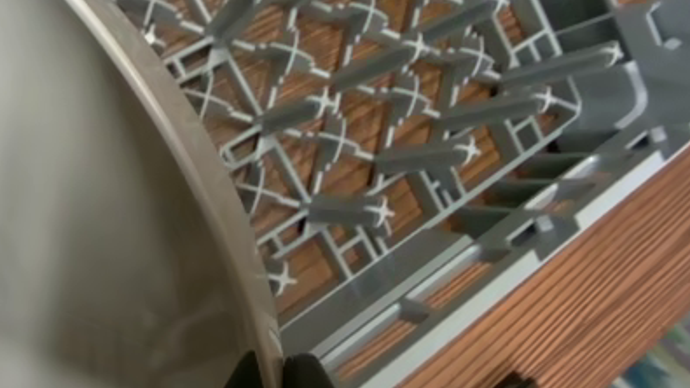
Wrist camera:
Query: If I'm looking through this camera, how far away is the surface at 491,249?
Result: 11.3 inches.
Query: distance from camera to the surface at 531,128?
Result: 15.0 inches.
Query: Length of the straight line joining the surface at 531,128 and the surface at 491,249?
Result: 4.9 inches.
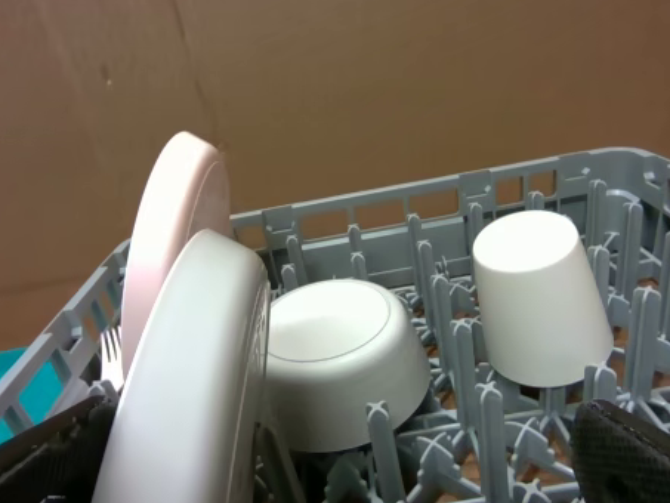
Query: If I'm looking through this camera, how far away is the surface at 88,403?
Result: 3.5 inches.
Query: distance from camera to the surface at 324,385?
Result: 9.8 inches.
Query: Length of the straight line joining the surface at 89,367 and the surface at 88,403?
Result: 12.1 inches.
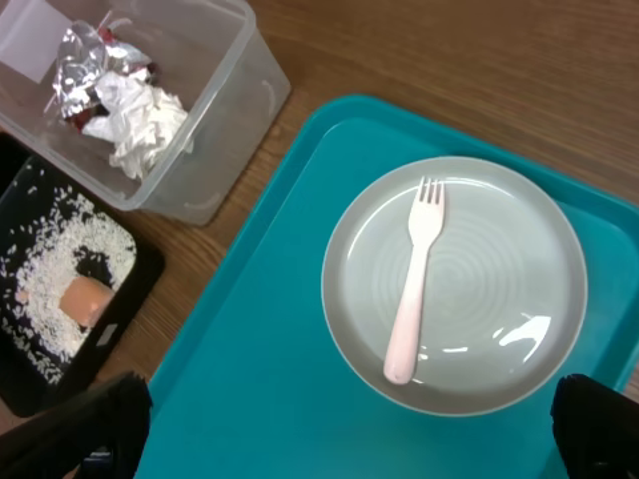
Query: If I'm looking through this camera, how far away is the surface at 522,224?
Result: 12.1 inches.
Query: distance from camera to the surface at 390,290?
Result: 13.1 inches.
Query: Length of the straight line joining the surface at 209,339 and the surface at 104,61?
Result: 12.9 inches.
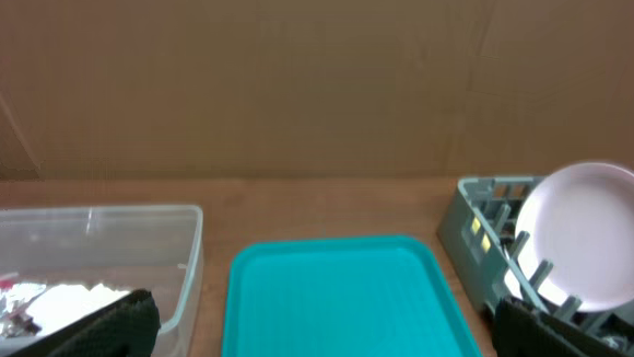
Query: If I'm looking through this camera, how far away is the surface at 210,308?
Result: 18.4 inches.
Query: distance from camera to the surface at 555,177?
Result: 19.0 inches.
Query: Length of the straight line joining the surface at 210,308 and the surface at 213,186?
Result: 10.6 inches.
